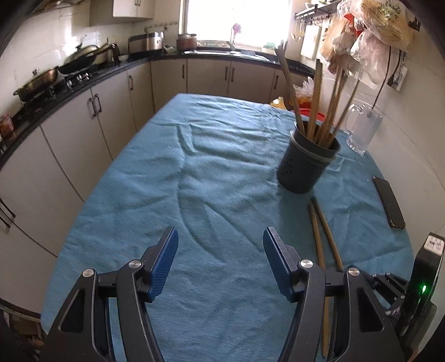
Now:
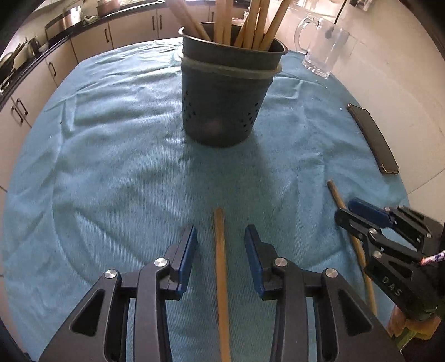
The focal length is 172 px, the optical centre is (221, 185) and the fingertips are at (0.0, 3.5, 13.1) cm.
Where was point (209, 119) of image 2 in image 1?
[296, 177]
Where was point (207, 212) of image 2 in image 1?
[289, 225]
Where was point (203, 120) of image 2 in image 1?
[293, 176]
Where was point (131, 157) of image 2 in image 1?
[247, 185]
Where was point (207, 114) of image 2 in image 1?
[296, 173]
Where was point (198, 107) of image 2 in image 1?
[294, 169]
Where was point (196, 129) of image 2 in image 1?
[287, 180]
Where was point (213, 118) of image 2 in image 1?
[298, 176]
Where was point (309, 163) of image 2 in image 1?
[341, 211]
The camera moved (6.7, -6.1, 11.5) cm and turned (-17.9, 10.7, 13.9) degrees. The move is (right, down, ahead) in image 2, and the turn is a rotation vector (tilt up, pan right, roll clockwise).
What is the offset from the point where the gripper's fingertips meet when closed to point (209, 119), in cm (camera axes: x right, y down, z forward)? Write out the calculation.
In image 1: (296, 177)
Lens distortion: too large to triangulate
Depth ≈ 13.2 cm
Right of the camera ≈ -1.0 cm
Down from the camera ≈ -5.4 cm
Offset = (right, down, depth) - fingertips = (-1.0, -5.4, 13.2) - (0.0, 3.5, 13.1) = (-1.0, -8.9, 0.1) cm
Would the fingertips close on that exact spot? no
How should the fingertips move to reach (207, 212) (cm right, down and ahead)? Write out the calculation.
In image 1: (289, 225)
Lens distortion: small
Corrected for the turn = (289, 225) rotated by (17.9, -10.7, -13.9) degrees = (254, 158)
Shift in y = 158 - 212 = -54 px
Pixels from centre = 158 - 185 = -27 px
Depth = (focal length · move down - pixels from centre · move ahead) / shift = (172 · (-6.1) - (-27) · 11.5) / (-54) = (-1049.2 - (-310.5)) / (-54) = -738.7 / (-54) = 13.7 cm
Right of the camera = (x - centre x) · depth / focal length = (207 - 221) · 13.7 / 172 = -1.1 cm
Down from the camera = (y - centre y) · depth / focal length = (212 - 185) · 13.7 / 172 = 2.2 cm
Offset = (right, down, depth) - fingertips = (-1.1, 2.2, 13.7) - (0.0, 3.5, 13.1) = (-1.1, -1.3, 0.6) cm
Would the fingertips close on that exact spot? maybe
